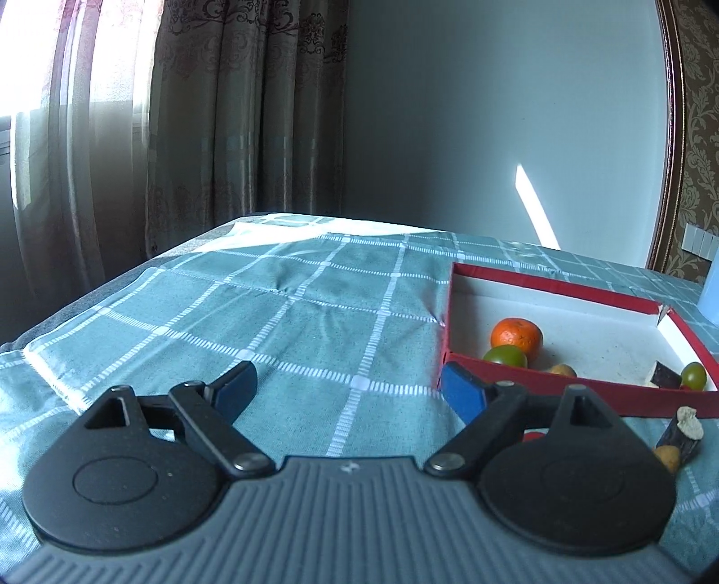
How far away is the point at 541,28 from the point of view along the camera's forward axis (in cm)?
77.1

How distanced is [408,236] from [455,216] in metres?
0.666

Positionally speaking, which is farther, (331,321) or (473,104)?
(473,104)

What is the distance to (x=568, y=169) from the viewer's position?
2.983 ft

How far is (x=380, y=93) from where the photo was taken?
44.80 inches

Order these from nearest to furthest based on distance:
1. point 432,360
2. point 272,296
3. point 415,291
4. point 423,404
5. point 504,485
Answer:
1. point 504,485
2. point 423,404
3. point 432,360
4. point 272,296
5. point 415,291

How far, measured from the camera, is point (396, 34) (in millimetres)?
1021

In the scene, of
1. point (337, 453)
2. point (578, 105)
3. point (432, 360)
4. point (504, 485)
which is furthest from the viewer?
point (578, 105)

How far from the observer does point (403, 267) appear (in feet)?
1.438

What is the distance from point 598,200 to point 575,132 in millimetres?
243

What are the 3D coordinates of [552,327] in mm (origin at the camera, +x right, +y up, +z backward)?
(213, -45, -305)

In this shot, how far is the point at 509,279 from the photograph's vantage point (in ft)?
1.170

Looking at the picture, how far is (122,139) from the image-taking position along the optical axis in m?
0.592

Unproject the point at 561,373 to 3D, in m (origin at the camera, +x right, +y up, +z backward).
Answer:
(0.154, -0.064, -0.202)

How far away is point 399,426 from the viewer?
0.193 m

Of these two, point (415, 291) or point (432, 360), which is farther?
point (415, 291)

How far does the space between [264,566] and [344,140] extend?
4.532ft

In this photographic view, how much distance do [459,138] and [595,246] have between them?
0.619 meters

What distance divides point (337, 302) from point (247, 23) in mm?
796

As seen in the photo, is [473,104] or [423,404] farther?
[473,104]

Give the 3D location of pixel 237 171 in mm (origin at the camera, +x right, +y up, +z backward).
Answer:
(-294, 296, -808)

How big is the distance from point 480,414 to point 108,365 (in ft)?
0.848

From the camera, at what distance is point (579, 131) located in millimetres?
843
